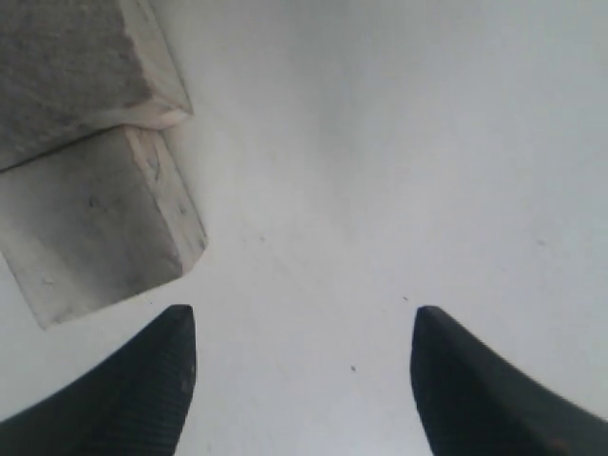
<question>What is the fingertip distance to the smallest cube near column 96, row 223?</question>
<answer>0.06 m</answer>
